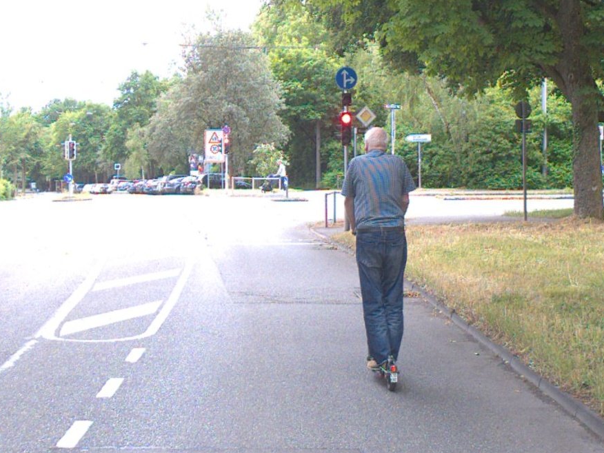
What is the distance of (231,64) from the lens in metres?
68.8

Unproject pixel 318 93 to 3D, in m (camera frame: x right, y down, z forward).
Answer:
(1.19, -8.96, 78.35)

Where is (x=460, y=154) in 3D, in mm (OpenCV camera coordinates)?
(8866, -3856, 61791)

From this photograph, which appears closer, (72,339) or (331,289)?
(72,339)

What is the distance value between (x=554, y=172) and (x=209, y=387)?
55.0m

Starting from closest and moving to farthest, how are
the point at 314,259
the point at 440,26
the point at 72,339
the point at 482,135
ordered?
the point at 72,339 → the point at 314,259 → the point at 440,26 → the point at 482,135

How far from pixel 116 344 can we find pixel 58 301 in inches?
153

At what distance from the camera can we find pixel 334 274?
60.2 feet

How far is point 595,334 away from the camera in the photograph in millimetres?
9183

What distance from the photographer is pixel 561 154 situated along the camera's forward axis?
61.7m

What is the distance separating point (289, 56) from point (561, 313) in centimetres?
7015

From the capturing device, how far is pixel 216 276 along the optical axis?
17588mm

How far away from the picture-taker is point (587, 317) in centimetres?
1020

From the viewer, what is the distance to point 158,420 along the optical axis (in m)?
7.22

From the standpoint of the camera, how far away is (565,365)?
817 cm

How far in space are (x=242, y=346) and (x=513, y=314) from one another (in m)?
2.55

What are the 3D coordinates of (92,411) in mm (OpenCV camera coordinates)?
(-1387, 1171, 7455)

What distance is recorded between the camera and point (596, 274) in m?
13.1

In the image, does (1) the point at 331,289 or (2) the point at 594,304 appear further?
(1) the point at 331,289

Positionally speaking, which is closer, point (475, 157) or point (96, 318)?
point (96, 318)

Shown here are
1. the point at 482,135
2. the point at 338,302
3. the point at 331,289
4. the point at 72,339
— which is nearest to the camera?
the point at 72,339

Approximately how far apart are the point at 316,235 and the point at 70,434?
74.0 feet

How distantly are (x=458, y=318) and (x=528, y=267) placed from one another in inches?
104
